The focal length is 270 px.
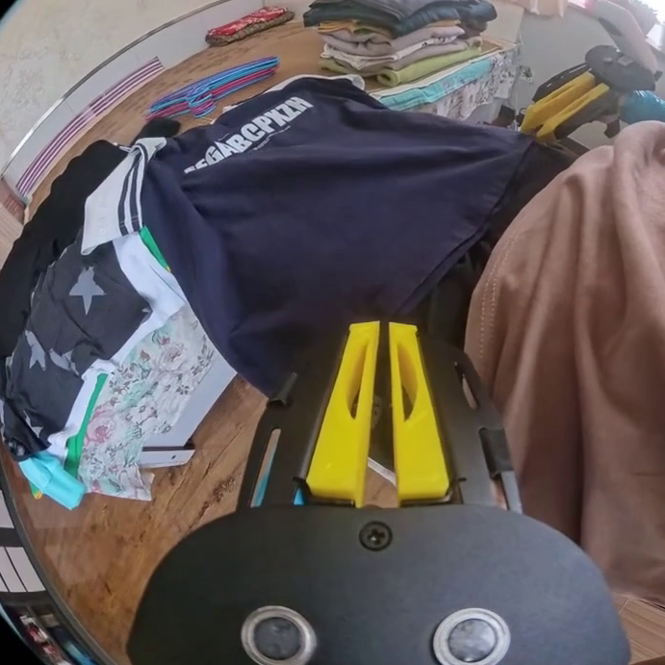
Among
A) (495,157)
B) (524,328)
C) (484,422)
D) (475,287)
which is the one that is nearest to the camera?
(484,422)

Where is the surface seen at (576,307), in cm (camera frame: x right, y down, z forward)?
(11.5, -1.1, 9.4)

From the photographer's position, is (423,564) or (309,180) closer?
(423,564)

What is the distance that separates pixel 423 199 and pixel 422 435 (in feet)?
0.838

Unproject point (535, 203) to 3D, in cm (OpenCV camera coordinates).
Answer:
(16.5, -10.9, 16.7)

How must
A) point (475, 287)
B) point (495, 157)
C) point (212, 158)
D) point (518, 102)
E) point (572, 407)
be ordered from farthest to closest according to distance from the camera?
point (518, 102) → point (212, 158) → point (495, 157) → point (475, 287) → point (572, 407)

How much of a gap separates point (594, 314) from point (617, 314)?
0.46 inches

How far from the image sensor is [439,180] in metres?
0.256

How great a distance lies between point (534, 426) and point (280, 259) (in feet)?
0.860

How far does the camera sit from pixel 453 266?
20.0cm

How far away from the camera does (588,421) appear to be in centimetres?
7.9

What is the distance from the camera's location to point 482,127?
10.48 inches

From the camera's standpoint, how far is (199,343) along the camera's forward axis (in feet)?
1.920

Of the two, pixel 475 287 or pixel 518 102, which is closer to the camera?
pixel 475 287

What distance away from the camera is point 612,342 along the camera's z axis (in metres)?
0.076

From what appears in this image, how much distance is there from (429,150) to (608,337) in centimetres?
31.4

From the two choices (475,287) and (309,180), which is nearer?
(475,287)

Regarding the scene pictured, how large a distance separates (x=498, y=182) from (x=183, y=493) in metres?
1.234

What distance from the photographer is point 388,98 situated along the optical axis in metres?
0.511

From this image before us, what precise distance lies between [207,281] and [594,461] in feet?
1.185

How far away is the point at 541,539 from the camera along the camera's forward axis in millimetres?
36

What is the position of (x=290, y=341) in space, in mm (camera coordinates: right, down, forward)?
(-37, 8, 240)

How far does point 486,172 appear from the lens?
23.3 centimetres
